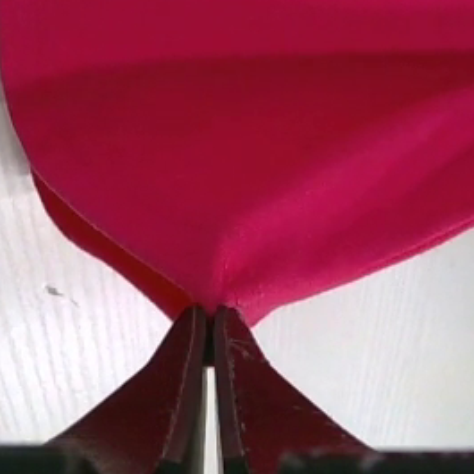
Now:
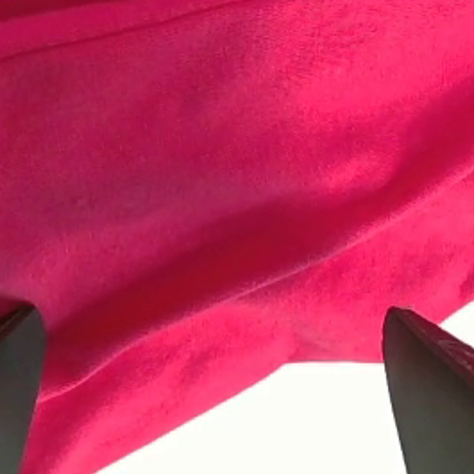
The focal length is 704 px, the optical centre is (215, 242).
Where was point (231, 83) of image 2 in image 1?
out of view
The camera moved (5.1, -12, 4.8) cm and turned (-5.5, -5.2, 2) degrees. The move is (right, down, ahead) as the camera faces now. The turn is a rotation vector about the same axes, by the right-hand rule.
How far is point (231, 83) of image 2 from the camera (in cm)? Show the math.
Match in image 1: out of view, so can't triangulate
Estimated depth ≈ 13.3 cm
